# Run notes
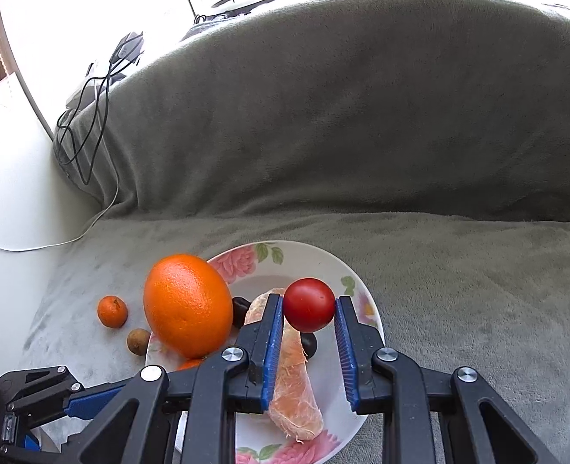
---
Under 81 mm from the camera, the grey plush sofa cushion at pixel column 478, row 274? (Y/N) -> N
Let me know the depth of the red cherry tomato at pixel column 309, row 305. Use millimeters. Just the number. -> 112
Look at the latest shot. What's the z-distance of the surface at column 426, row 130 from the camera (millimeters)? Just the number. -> 181
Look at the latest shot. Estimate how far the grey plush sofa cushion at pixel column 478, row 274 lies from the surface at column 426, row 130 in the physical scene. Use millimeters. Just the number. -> 121
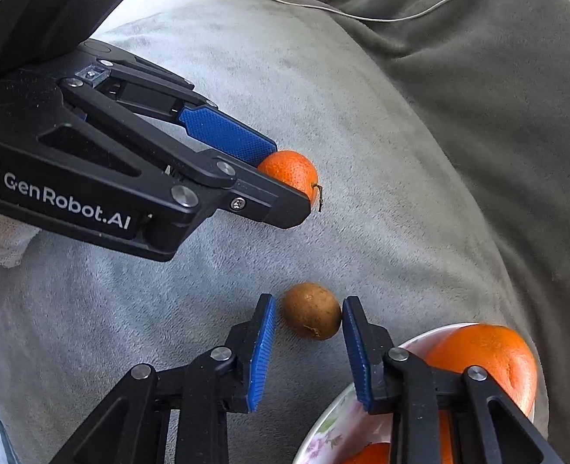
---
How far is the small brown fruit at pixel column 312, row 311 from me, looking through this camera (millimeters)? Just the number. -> 116
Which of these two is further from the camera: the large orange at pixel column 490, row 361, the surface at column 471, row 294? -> surface at column 471, row 294
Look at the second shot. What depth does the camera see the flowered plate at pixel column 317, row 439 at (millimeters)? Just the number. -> 88
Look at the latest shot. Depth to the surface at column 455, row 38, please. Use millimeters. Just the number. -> 157
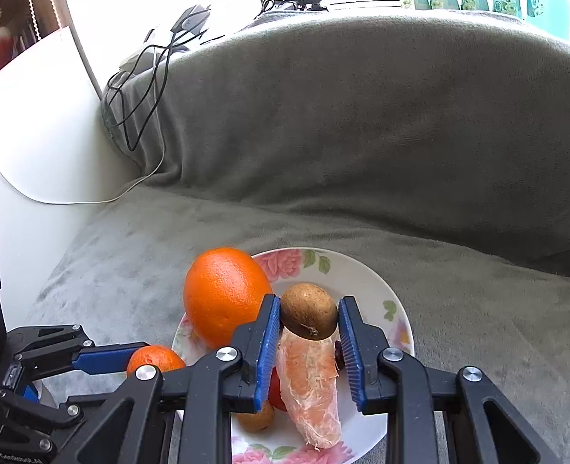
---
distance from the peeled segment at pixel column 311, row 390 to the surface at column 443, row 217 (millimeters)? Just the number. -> 191
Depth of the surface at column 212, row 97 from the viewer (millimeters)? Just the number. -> 265
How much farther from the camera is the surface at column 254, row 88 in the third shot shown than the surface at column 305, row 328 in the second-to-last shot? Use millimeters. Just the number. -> 115
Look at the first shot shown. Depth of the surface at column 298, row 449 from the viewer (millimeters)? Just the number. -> 115
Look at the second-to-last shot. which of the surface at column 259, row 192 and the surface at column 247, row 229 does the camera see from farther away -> surface at column 247, row 229
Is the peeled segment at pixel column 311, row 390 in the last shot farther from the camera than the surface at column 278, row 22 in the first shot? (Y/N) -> N
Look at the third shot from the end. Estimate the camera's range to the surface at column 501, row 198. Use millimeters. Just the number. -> 190
